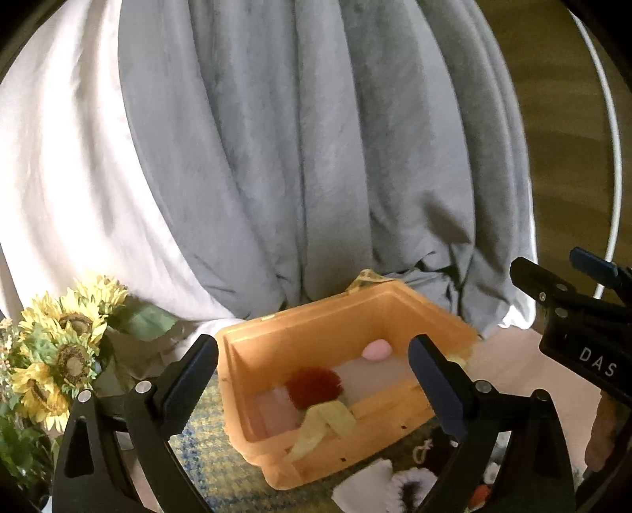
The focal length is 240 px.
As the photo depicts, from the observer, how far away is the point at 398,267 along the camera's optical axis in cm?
50.4

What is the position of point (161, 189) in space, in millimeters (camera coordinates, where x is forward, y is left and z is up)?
(288, 218, 114)

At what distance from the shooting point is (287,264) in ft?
1.312

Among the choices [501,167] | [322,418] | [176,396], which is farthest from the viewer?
[501,167]

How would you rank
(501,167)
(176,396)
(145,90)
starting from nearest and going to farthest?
(176,396), (145,90), (501,167)

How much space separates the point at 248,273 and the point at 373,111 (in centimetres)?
34.3

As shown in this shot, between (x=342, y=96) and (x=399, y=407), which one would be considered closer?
(x=399, y=407)

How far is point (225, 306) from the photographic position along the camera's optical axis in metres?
0.459

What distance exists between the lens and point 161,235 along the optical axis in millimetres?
366

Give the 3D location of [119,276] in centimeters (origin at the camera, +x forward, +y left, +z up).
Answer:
(29.2, 30.2, -1.2)

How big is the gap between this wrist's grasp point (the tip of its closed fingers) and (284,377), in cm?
26.9

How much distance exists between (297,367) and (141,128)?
0.442 m

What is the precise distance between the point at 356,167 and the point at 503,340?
0.460 meters

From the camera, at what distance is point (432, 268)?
485 millimetres

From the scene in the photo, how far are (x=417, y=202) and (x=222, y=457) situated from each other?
0.499 metres

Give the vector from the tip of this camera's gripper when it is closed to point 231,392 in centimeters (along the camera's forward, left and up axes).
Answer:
(8.1, 8.1, -9.0)

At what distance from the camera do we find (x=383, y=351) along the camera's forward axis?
0.389m

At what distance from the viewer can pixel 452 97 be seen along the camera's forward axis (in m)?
0.267

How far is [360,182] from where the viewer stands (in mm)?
345

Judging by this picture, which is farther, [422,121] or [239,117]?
[422,121]

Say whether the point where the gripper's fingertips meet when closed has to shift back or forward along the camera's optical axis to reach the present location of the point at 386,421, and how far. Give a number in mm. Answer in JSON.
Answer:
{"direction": "forward", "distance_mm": 113}

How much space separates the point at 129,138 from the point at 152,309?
288 mm

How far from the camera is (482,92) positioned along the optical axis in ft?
0.767

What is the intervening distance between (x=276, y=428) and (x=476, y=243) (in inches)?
18.57

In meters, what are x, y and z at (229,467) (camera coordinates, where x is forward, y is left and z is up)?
(0.232, 0.113, -0.270)

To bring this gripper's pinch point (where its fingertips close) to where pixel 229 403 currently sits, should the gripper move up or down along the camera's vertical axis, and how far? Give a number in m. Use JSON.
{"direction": "down", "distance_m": 0.095}

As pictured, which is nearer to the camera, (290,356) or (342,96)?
(342,96)
